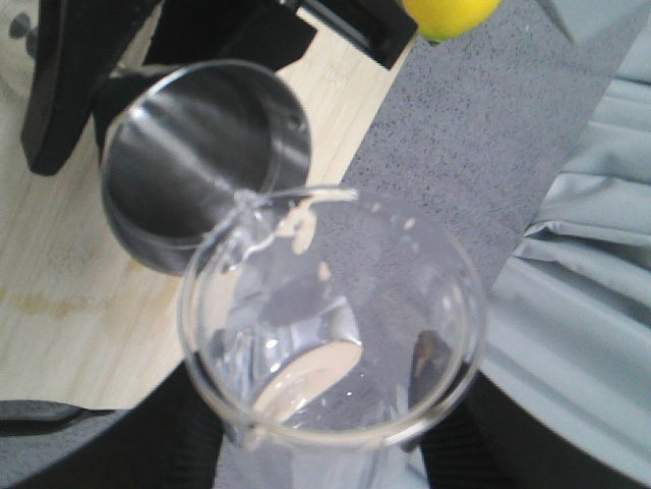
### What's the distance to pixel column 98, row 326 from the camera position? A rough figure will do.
279 mm

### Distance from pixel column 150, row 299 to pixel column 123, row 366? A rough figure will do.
46 mm

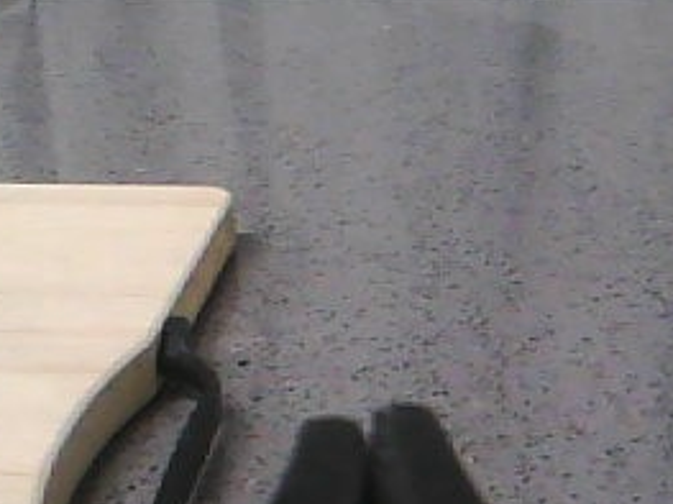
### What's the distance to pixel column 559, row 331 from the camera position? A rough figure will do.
348 mm

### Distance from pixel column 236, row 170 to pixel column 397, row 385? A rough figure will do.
168 mm

